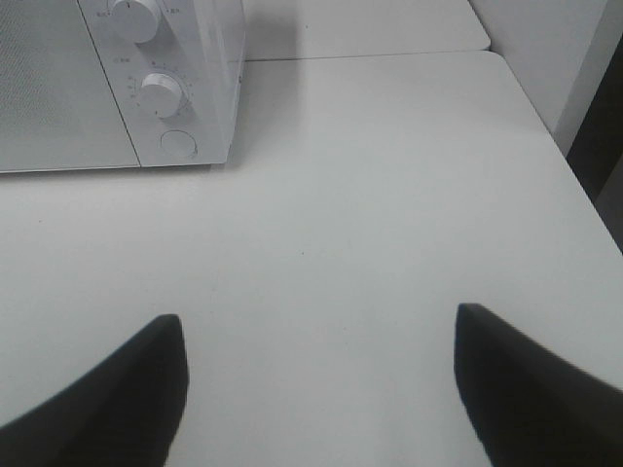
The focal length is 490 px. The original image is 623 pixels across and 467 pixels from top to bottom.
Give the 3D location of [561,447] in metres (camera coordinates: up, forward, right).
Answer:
(-0.035, 0.075, 0.038)

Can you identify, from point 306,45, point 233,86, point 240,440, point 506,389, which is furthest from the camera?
point 306,45

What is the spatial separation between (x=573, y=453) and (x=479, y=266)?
392 mm

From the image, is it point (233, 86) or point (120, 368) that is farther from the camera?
point (233, 86)

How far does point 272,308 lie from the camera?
41.5cm

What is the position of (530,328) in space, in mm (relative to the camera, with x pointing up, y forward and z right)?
(-92, 402, 179)

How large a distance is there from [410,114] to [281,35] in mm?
260

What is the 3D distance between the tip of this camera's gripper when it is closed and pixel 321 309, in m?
0.298

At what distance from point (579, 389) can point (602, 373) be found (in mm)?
353

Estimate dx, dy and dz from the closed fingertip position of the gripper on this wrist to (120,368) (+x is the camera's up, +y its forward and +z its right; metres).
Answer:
(0.002, -0.026, -0.037)

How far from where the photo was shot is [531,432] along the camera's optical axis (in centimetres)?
8.5

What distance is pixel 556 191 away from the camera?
0.512 metres

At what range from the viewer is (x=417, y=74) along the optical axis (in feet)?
2.198

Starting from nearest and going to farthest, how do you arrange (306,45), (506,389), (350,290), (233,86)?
1. (506,389)
2. (350,290)
3. (233,86)
4. (306,45)

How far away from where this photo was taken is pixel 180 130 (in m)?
0.480

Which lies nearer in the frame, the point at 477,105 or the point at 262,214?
the point at 262,214

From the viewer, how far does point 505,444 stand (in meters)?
0.094

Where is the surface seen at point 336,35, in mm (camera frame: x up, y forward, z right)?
(274, 743, 38)

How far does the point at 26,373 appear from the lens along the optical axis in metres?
0.373

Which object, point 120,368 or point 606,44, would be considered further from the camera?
point 606,44

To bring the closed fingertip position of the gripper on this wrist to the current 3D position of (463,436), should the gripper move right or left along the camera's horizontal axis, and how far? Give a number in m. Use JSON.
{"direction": "right", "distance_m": 0.107}

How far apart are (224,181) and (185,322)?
6.76 inches

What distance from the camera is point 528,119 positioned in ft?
1.965

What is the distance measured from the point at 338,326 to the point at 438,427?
0.345 feet

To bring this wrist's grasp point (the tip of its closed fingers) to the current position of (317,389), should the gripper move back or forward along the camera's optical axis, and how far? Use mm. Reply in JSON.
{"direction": "forward", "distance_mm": 247}

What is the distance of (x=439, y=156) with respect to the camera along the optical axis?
0.552 meters

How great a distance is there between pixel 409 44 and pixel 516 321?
1.542 feet
